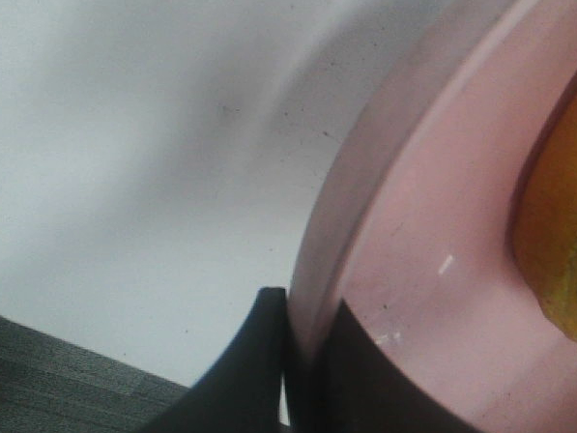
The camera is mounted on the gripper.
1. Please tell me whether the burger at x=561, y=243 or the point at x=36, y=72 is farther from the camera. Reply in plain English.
The point at x=36, y=72 is the more distant one.
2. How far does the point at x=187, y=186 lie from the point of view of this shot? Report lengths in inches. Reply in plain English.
Its depth is about 8.1 in.
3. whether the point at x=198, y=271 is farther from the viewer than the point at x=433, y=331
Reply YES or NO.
YES
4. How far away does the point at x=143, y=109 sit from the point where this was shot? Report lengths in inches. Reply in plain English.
Roughly 7.3 in.
